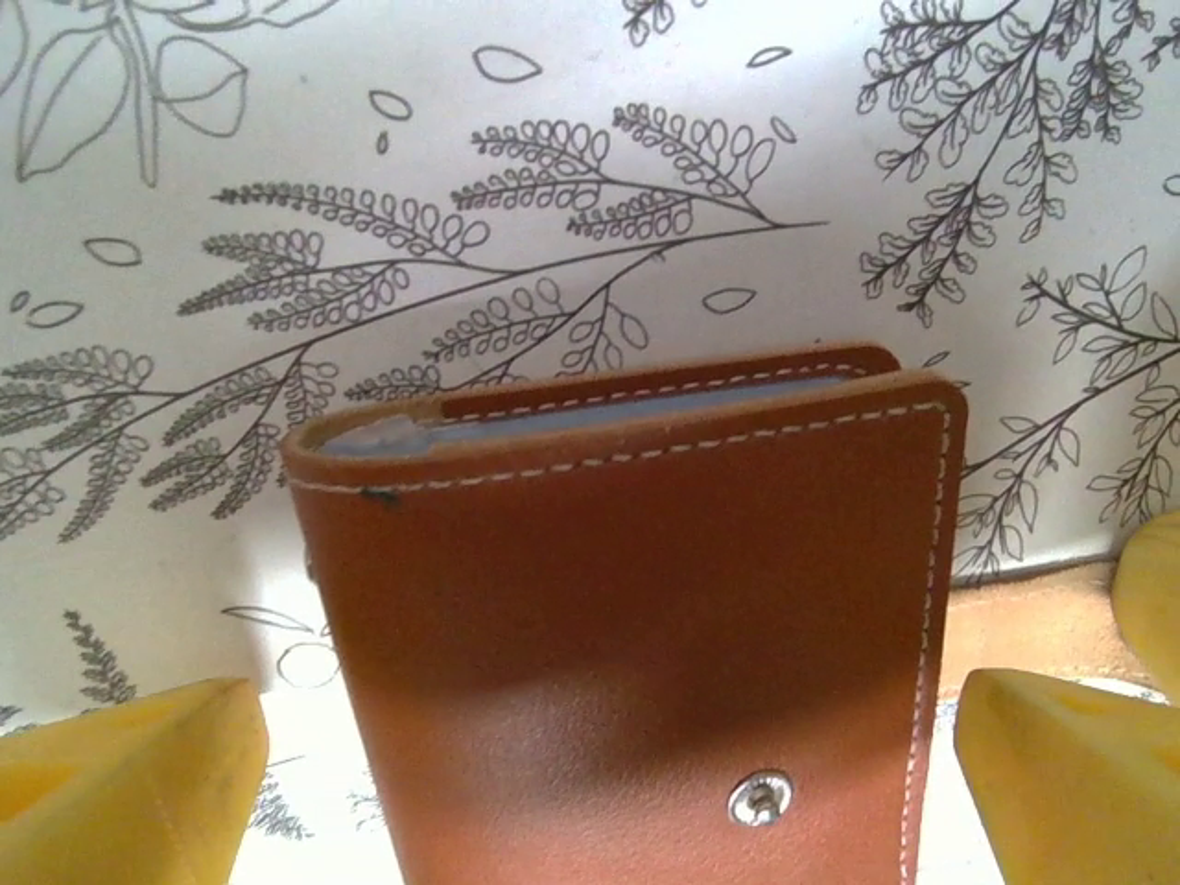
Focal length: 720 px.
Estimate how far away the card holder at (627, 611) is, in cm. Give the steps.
True size ≈ 7.4 cm
Edges: (327, 614), (944, 614)
Size in the image = 944 - 327 = 617 px
Distance = focal length * true size / size in the image = 720 * 7.4 / 617 = 8.6 cm
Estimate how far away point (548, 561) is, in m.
0.076
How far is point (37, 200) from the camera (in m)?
0.076
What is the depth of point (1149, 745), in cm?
6.9
